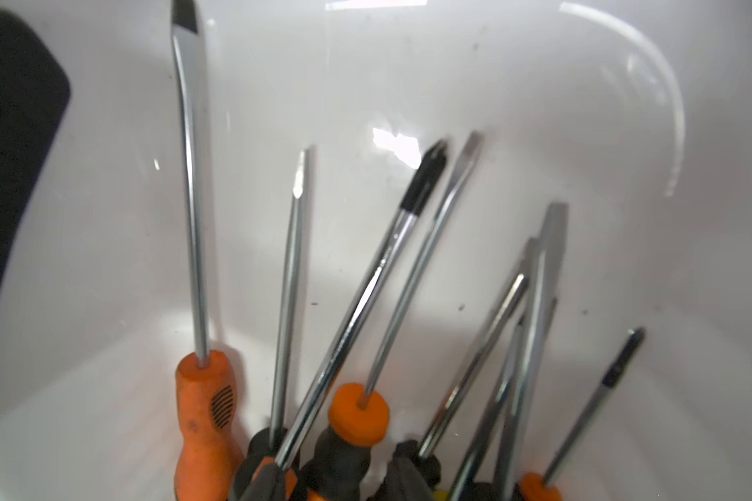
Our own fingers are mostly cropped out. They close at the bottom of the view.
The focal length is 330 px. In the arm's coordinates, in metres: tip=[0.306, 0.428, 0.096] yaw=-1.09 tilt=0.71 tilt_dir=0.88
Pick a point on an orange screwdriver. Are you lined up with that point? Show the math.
Orange screwdriver: pixel (204, 427)
Spot straight below the gripper: (353, 462)
Offset right in the image ≈ -0.053 m
Offset up in the image ≈ 0.009 m
Image right, in the arm's axes = (cos(yaw), sin(yaw)) = (cos(-1.09), sin(-1.09)) = (0.462, -0.887)
Image up, in the arm's axes = (-sin(yaw), cos(yaw)) = (0.887, 0.462)
Move = offset right × image right + offset up × image up = -0.053 × (0.462, -0.887) + 0.009 × (0.887, 0.462) = (-0.017, 0.051) m
New position = tip + move = (0.306, 0.428) + (-0.017, 0.051) = (0.289, 0.479) m
Length of the move = √((-0.017)² + 0.051²) = 0.054 m
Lined up (within 0.02 m)? 0.054 ≥ 0.02, so no
